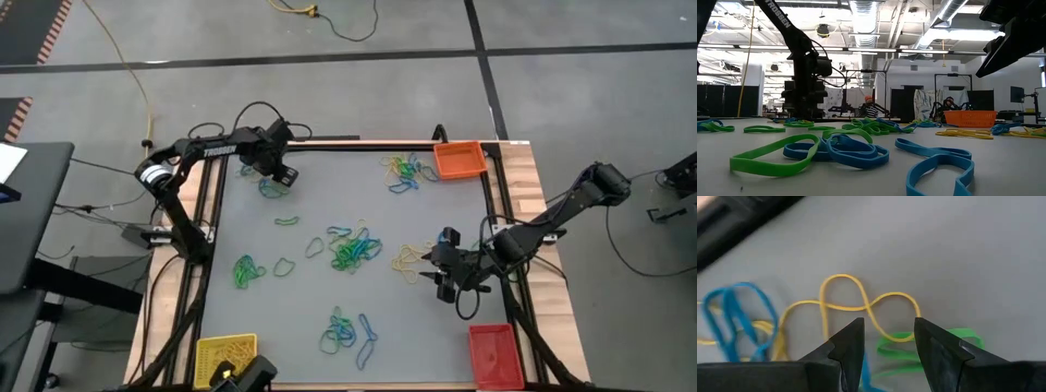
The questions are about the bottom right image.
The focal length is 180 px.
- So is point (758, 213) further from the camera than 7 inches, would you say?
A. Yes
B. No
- B
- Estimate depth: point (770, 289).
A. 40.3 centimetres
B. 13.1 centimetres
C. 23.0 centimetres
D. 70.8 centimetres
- B
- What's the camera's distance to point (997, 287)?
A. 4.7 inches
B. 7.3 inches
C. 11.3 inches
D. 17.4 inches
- A
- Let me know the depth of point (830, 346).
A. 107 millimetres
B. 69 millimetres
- B
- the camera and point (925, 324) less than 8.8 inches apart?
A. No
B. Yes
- B
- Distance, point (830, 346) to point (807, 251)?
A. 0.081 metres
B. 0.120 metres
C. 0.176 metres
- A
